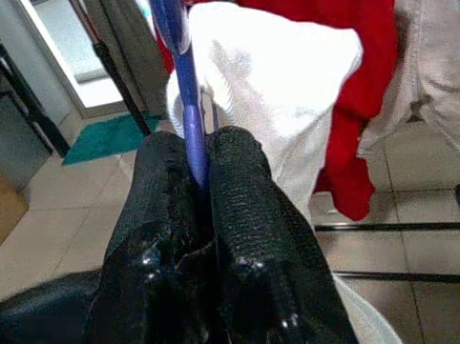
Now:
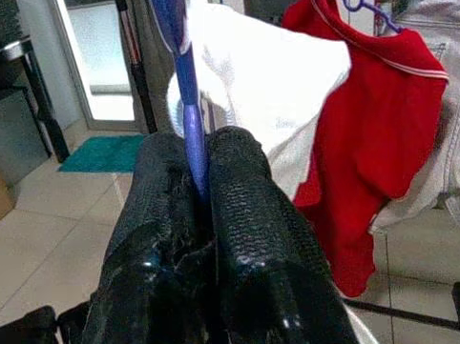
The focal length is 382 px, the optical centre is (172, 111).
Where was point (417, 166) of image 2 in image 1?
[385, 82]
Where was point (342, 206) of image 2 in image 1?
hidden
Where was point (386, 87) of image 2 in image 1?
[339, 10]
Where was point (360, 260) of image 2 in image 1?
[357, 185]
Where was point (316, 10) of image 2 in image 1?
out of view
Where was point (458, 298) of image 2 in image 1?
out of view
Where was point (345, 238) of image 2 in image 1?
[337, 167]
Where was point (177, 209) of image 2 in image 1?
on the gripper
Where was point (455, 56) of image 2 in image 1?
out of view
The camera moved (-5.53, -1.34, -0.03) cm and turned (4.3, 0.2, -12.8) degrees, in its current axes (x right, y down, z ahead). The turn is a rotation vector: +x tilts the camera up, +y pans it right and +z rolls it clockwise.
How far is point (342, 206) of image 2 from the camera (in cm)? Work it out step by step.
Same point in image 1: hidden, so can't triangulate
Depth by eye: about 72.1 cm
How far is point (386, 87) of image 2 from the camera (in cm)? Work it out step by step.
Same point in image 1: (339, 10)
Lens distortion: small
Corrected for the turn = (339, 10) rotated by (-4.3, -0.2, 12.8) degrees = (350, 79)
Disparity in x = 350 - 386 = -36 px
Pixels from centre = 350 - 172 = 178 px
Depth = (focal length * move right - pixels from centre * move ahead) / disparity = (382 * (-5.53) - 178 * (-0.03)) / (-36) = (-2112.46 - (-5.34)) / (-36) = -2107.12 / (-36) = 58.5 cm
